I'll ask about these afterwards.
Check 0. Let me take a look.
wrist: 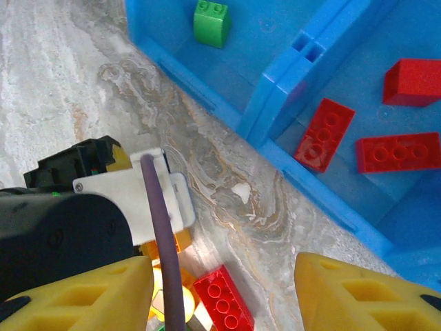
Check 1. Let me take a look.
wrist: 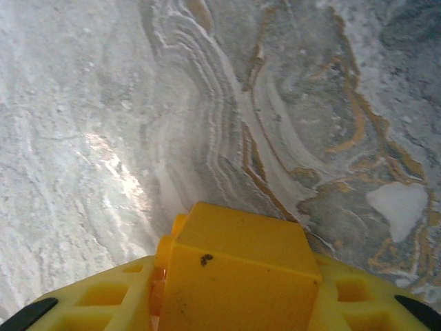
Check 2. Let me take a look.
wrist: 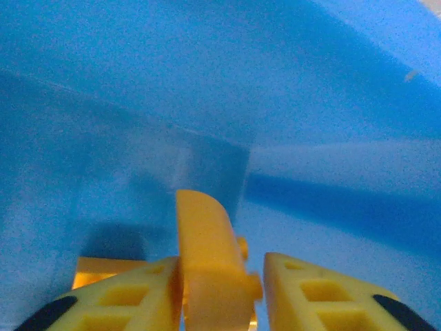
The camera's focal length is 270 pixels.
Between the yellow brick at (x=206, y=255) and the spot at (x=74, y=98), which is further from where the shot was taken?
Given the spot at (x=74, y=98) and the yellow brick at (x=206, y=255), the farther one from the lens is the spot at (x=74, y=98).
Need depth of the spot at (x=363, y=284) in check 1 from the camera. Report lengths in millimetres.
The spot at (x=363, y=284) in check 1 lies at roughly 68mm from the camera.
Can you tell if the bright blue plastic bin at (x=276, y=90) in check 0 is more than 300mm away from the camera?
No.
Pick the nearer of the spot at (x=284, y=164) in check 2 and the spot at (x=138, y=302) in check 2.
Out of the spot at (x=284, y=164) in check 2 and the spot at (x=138, y=302) in check 2, closest to the camera is the spot at (x=138, y=302) in check 2.
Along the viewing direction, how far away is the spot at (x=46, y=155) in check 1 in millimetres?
The distance between the lens and the spot at (x=46, y=155) in check 1 is 100mm.
